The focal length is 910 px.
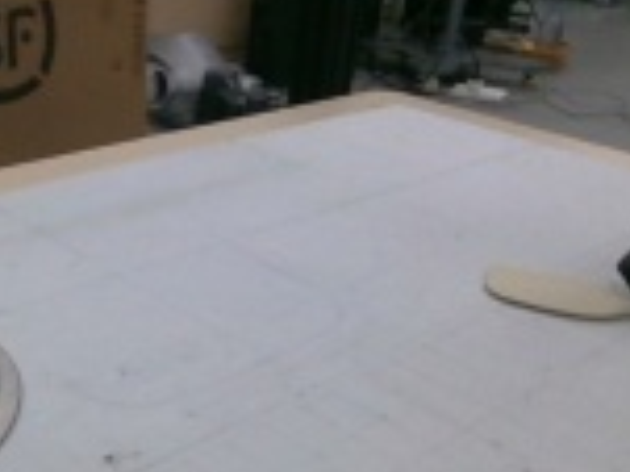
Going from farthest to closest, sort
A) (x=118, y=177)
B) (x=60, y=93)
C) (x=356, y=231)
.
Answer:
(x=60, y=93)
(x=118, y=177)
(x=356, y=231)

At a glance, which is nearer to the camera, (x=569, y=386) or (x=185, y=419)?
(x=185, y=419)

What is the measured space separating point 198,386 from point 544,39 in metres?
4.128

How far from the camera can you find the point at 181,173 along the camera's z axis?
0.596 m

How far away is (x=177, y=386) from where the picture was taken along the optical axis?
35.5cm

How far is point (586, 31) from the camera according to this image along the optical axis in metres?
5.058

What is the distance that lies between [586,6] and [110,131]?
4.184 m

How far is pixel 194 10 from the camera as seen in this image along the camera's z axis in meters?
3.476

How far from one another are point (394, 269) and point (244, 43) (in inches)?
130.37

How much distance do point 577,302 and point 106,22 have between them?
5.829 ft

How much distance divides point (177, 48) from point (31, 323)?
2.560 meters

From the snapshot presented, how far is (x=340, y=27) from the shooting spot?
1825 mm

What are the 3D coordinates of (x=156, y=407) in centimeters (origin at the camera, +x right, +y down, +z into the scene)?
(-6.1, 6.5, 33.9)

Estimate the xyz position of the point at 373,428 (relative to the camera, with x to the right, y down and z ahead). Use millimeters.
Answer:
(21, 72, 345)

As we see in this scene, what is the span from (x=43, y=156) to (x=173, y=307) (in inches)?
67.99

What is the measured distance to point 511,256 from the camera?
52.1 cm

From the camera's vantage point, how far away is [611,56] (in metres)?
4.542

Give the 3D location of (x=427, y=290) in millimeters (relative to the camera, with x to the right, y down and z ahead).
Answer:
(53, 28, 469)

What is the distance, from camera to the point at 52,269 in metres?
0.440

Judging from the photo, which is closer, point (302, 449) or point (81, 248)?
point (302, 449)

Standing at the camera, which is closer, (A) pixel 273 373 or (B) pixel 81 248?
(A) pixel 273 373

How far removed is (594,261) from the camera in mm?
530

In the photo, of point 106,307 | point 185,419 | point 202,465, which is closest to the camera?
point 202,465
